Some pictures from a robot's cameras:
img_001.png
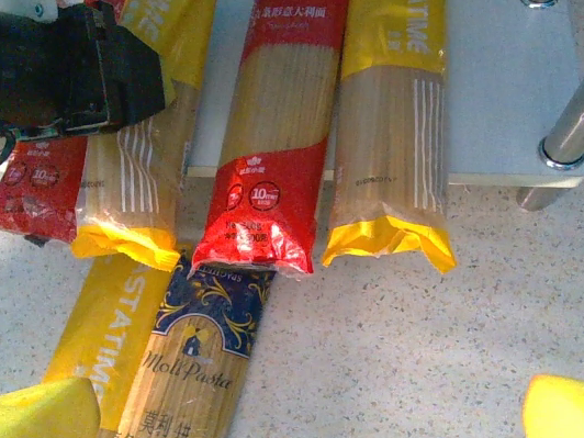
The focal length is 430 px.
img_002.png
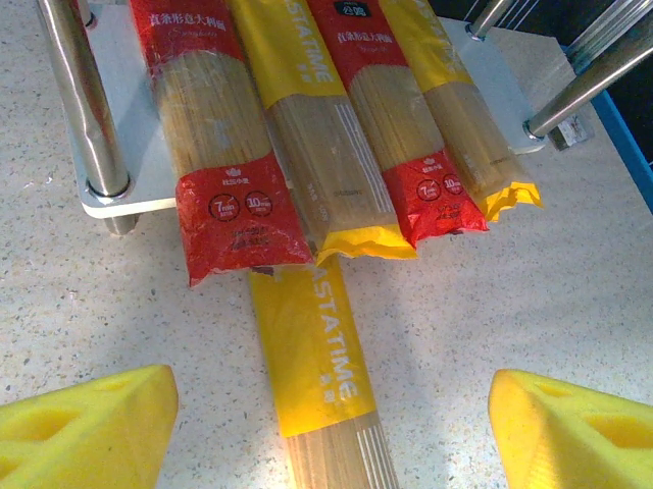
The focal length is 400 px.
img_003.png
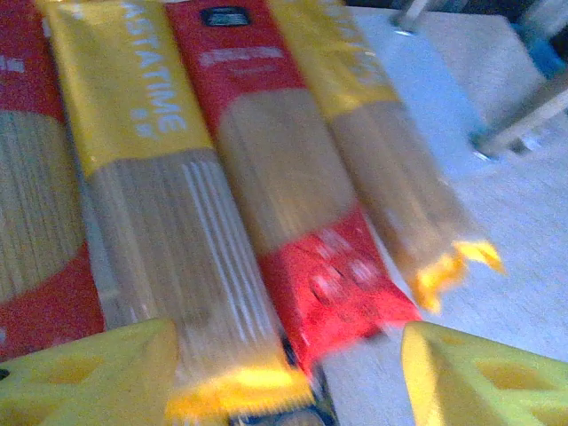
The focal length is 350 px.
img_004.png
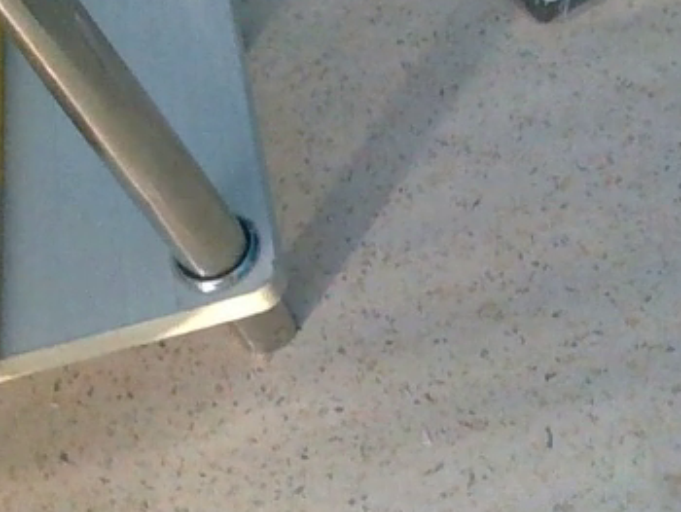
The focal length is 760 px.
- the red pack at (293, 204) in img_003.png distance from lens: 21.5 cm
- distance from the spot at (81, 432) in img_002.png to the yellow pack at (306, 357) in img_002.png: 26.5 cm
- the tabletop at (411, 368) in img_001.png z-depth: 31.0 cm
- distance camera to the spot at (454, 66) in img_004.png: 36.9 cm
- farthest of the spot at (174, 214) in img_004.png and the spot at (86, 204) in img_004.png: the spot at (86, 204) in img_004.png
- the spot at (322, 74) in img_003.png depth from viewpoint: 27.2 cm
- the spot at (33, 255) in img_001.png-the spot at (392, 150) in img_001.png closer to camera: the spot at (392, 150) in img_001.png
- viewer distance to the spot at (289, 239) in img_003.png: 20.8 cm
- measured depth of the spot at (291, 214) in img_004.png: 34.4 cm
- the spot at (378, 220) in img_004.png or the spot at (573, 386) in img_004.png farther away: the spot at (378, 220) in img_004.png
